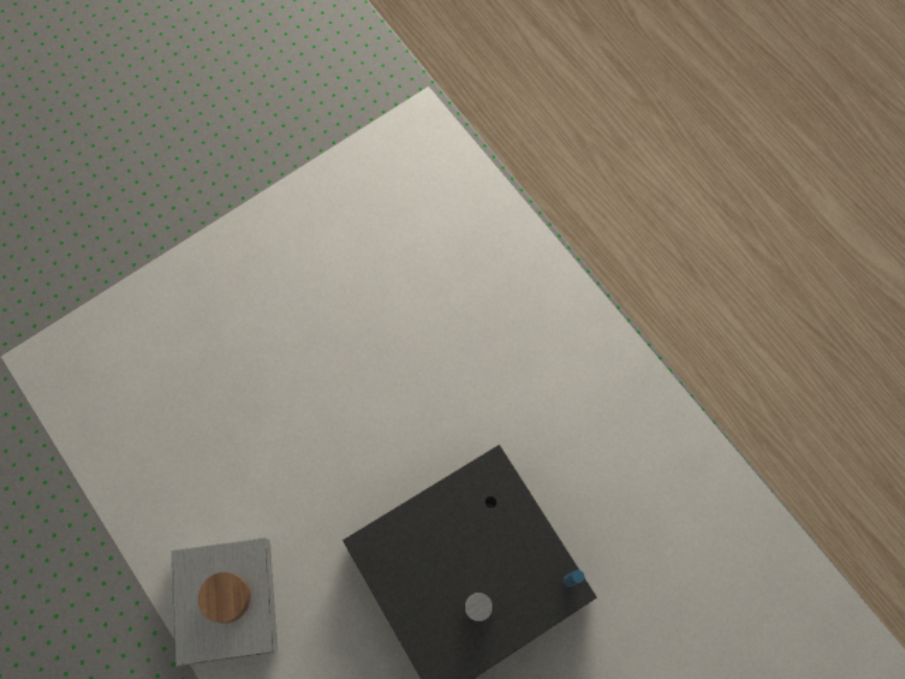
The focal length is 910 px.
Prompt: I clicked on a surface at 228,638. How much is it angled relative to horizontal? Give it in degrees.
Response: 0°

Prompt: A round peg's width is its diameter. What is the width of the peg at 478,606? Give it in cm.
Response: 1.5 centimeters

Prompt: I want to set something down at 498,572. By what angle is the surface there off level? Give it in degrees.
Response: 0°

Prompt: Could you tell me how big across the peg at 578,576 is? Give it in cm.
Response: 0.7 centimeters

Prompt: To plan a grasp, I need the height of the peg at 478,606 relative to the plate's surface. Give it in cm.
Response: 1.2 centimeters

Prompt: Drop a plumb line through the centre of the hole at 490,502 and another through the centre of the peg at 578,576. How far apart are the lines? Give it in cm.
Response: 6.3 centimeters

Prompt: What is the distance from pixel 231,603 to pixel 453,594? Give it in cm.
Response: 12.6 centimeters

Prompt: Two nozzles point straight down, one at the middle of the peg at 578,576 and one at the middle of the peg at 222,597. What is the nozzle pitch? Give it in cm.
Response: 19.8 centimeters

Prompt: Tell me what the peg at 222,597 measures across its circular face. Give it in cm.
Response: 2.8 centimeters

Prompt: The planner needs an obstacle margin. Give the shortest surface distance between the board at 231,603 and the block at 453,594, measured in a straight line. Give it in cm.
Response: 4.6 centimeters

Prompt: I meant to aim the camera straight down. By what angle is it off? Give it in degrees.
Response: 18°

